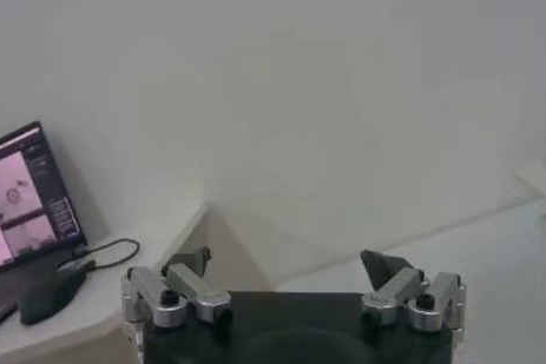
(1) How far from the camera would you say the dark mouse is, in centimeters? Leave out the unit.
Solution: 47.8
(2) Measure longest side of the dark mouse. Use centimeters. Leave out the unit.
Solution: 11.4
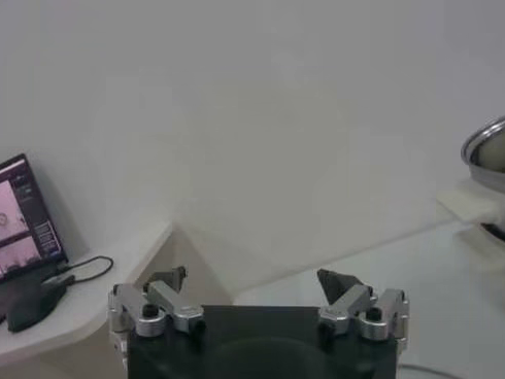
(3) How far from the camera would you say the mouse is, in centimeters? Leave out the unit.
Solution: 48.5
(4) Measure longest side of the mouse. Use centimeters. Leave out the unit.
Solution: 10.8
